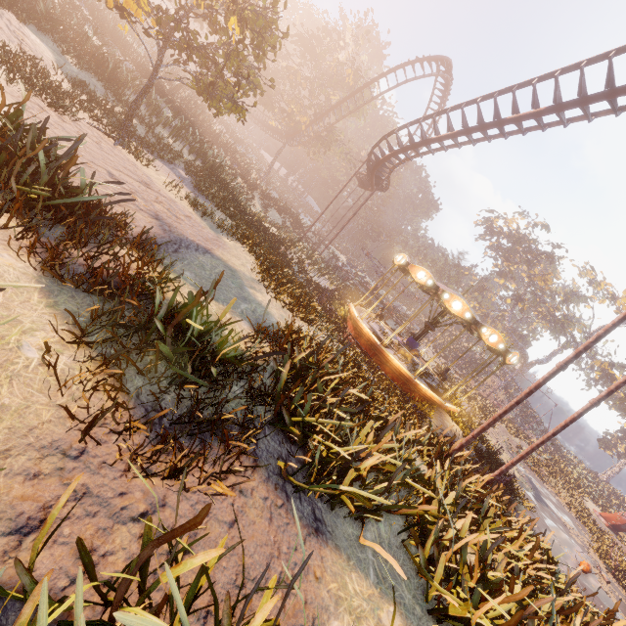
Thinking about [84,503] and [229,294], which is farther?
[229,294]

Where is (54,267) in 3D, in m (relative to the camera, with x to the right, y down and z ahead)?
(-3.19, -0.56, 3.85)

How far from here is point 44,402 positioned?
8.83ft

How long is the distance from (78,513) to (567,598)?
7664mm

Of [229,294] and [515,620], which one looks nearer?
[515,620]

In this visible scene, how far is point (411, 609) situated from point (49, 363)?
4797mm

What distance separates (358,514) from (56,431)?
3473 mm

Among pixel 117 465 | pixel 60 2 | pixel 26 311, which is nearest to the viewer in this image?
pixel 117 465

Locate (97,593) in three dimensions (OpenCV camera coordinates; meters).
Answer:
(-1.36, 1.77, 1.98)

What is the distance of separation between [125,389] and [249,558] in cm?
208

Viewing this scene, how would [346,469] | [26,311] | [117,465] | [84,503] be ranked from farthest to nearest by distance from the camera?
[346,469]
[26,311]
[117,465]
[84,503]

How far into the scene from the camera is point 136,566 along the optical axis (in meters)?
1.94

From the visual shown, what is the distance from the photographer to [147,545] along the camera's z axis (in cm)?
197

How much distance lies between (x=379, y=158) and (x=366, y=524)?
947 inches

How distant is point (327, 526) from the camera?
12.6ft

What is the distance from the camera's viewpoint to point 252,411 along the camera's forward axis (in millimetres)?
4344

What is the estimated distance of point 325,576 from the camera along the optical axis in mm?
3293

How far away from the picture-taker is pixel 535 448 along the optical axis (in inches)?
339

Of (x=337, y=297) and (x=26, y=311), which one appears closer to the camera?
(x=26, y=311)

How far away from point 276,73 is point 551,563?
4862cm

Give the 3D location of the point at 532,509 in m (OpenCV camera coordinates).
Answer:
(12.06, 10.77, 17.19)

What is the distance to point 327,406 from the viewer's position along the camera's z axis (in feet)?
16.6

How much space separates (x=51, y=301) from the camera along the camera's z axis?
3549 millimetres
